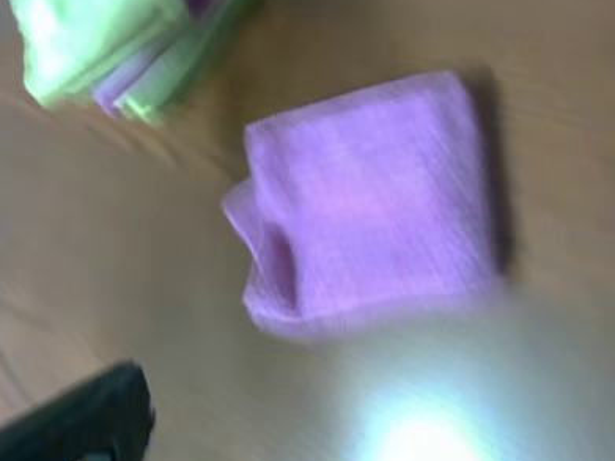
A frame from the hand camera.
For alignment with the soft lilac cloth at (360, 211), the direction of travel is left.
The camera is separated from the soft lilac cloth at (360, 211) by twenty-nine centimetres.
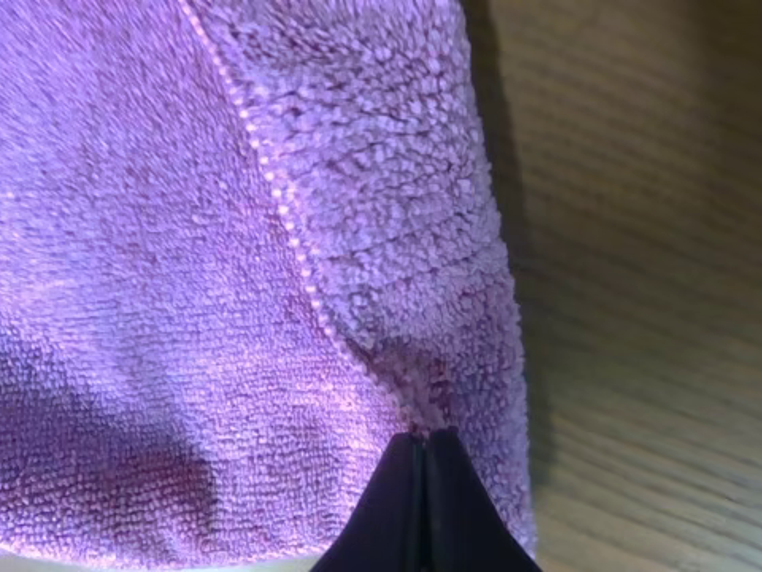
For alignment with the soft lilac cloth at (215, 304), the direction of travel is left.
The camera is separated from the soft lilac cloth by eleven centimetres.
